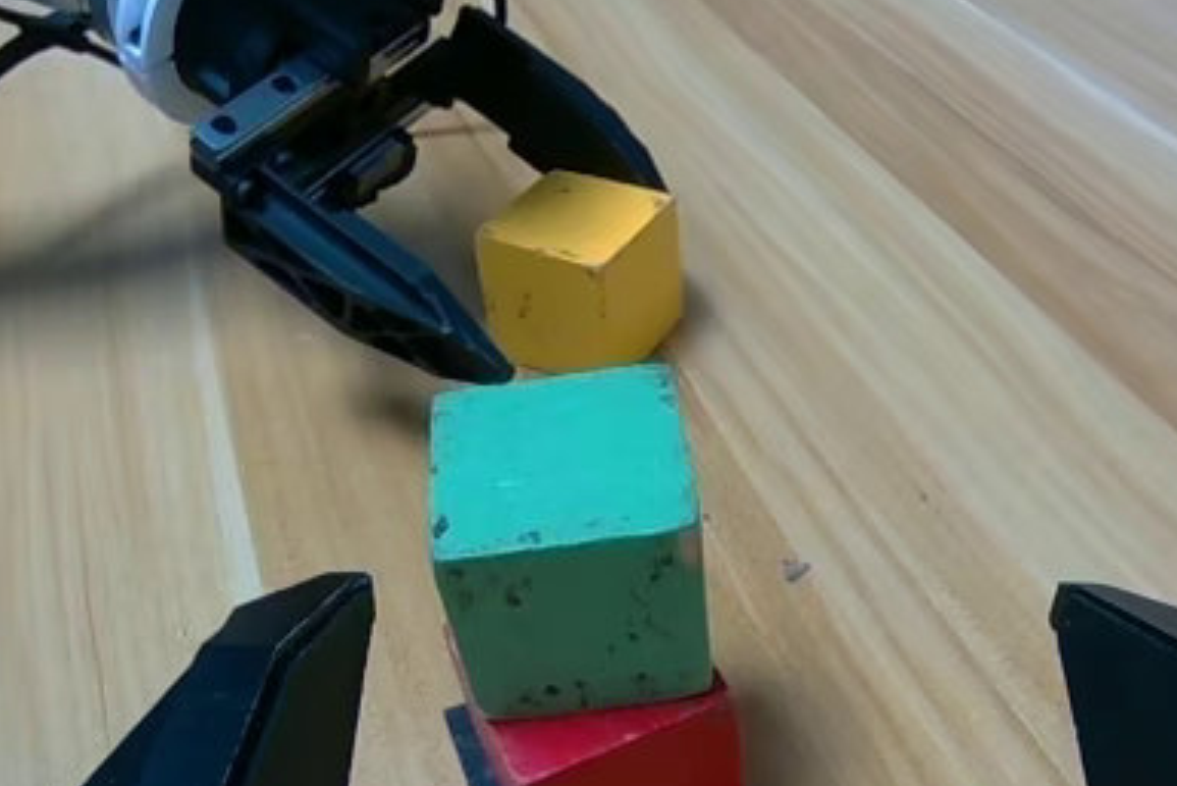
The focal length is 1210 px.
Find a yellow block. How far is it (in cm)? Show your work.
Location: (579, 258)
Opposite edges: (481, 272), (680, 272)
Apparent span = 680 - 481 = 199 px
True span ≈ 5.3 cm
Depth = focal length · true span / apparent span = 1210 · 5.3 / 199 = 32.2 cm
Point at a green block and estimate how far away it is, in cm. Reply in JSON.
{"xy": [564, 487], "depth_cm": 18.2}
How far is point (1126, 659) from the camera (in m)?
0.110
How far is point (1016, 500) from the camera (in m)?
0.280
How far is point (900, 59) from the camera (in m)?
0.432
